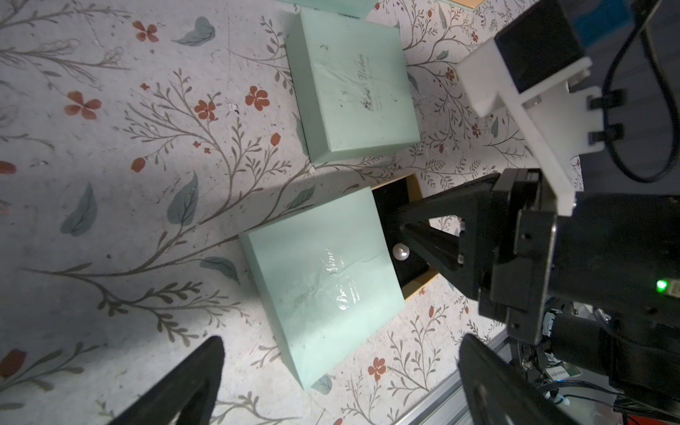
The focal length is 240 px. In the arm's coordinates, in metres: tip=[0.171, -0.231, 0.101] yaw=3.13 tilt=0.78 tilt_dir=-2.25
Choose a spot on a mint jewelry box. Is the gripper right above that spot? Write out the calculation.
Mint jewelry box: at (324, 279)
Where the gripper would land: (294, 315)
Offset right in the image ≈ 0.020 m
Offset up in the image ≈ 0.017 m
Image right, in the arm's axes = (cos(yaw), sin(yaw)) = (cos(3.13), sin(3.13)) = (-1.000, 0.012)
Image up, in the arm's axes = (-sin(yaw), cos(yaw)) = (-0.012, -1.000)
Move = offset right × image right + offset up × image up = 0.020 × (-1.000, 0.012) + 0.017 × (-0.012, -1.000) = (-0.020, -0.017) m
Target = tip + move = (0.171, -0.231) + (-0.020, -0.017) = (0.151, -0.248) m
Distance to move = √((-0.020)² + (-0.017)²) = 0.026 m
Lined up (within 0.02 m)? 0.026 ≥ 0.02, so no
